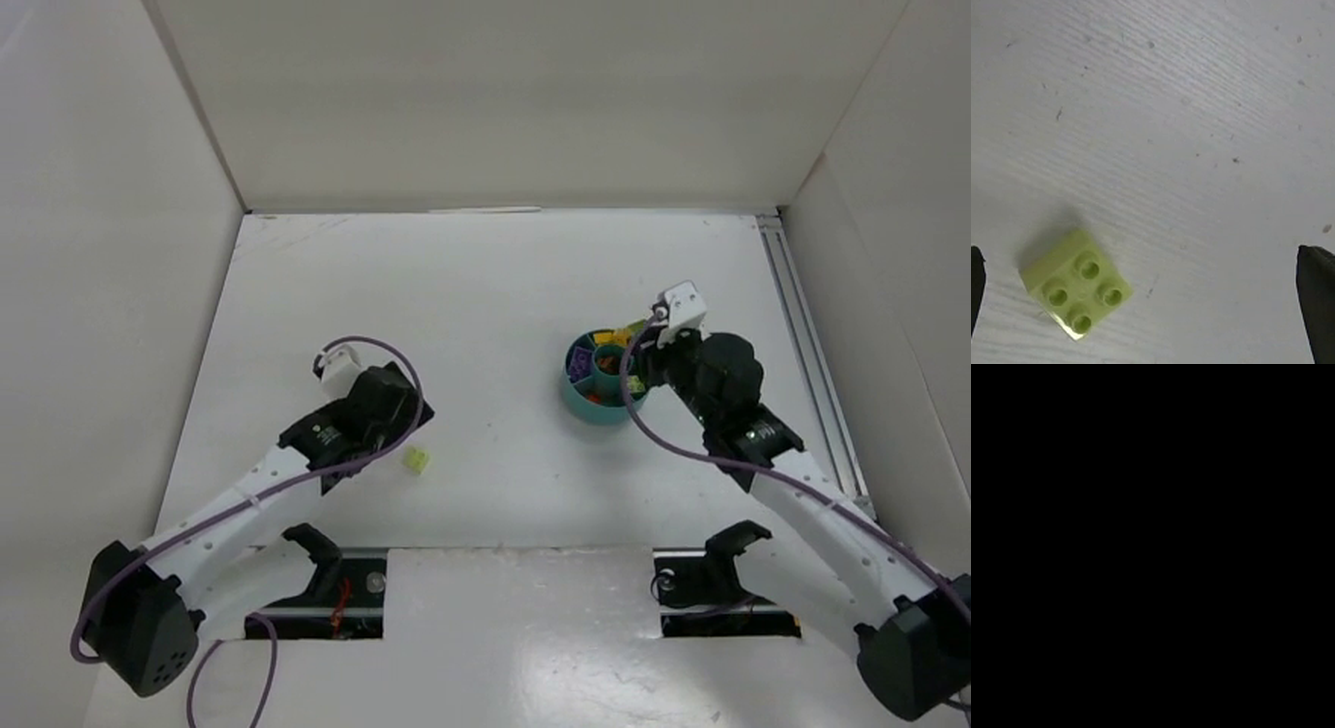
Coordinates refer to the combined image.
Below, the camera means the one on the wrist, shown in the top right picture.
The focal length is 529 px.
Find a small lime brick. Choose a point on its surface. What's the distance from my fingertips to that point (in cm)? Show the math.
Where the fingertips would meet: at (1136, 257), depth ≈ 14.9 cm
Small lime brick: at (1075, 283), depth ≈ 20.7 cm
Forward = object depth - fingertip depth = 20.7 - 14.9 = 5.8 cm
Right of the fingertips ≈ -2.6 cm
Down from the fingertips ≈ 1.7 cm
Straight-line distance = sqrt(forward^2 + right^2 + down^2) = sqrt(5.8^2 + (-2.6)^2 + 1.7^2) = 6.6 cm
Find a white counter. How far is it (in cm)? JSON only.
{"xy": [1288, 31], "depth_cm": 23.9}
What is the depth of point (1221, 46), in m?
0.23
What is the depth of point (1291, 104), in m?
0.25
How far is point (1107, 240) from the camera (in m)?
0.23
